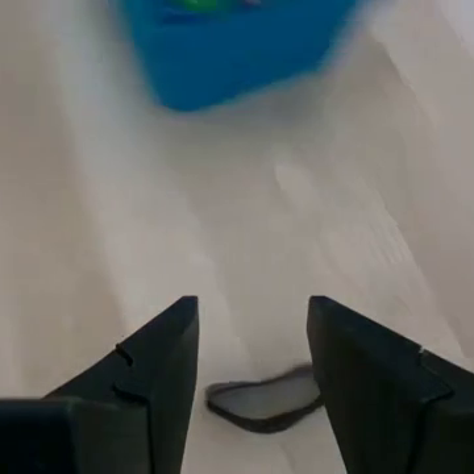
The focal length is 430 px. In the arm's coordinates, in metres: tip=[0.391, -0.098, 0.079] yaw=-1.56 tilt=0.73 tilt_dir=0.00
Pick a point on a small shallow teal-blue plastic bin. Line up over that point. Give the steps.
Small shallow teal-blue plastic bin: at (212, 54)
Spot straight below the gripper: (231, 350)
Error right in the picture ≈ -0.011 m
Error up in the picture ≈ 0.124 m
Picture right, in the arm's axes = (cos(yaw), sin(yaw)) = (cos(-1.56), sin(-1.56)) = (0.011, -1.000)
Picture up, in the arm's axes = (-sin(yaw), cos(yaw)) = (1.000, 0.011)
Move = error right × picture right + error up × picture up = -0.011 × (0.011, -1.000) + 0.124 × (1.000, 0.011) = (0.124, 0.012) m
New position = tip + move = (0.391, -0.098) + (0.124, 0.012) = (0.515, -0.086) m
Distance to move = √(0.124² + 0.012²) = 0.125 m
Already lined up (within 0.02 m)? 0.125 ≥ 0.02, so no
